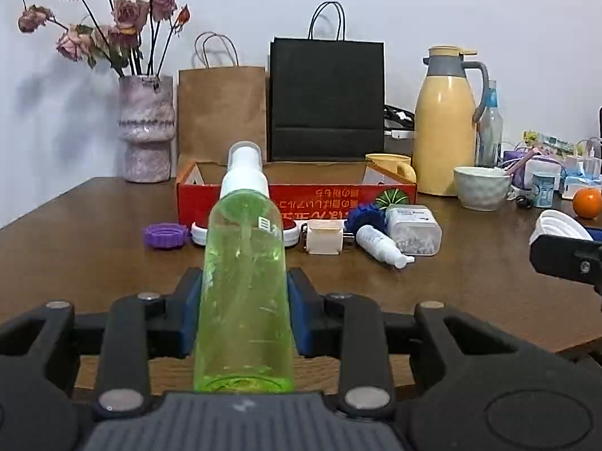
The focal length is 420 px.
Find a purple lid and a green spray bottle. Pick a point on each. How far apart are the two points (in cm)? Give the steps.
Purple lid: at (165, 236), depth ≈ 48.7 cm
Green spray bottle: at (243, 340), depth ≈ 12.1 cm
Difference across the image ≈ 9.8 cm
Depth difference = 48.7 − 12.1 = 36.6 cm
Distance = √(difference across the image² + depth difference²) = √(9.8² + 36.6²) = 37.9 cm
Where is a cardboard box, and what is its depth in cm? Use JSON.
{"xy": [306, 191], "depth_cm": 54.5}
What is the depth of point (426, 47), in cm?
97.8
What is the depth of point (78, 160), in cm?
102.7
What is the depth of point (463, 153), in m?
0.776
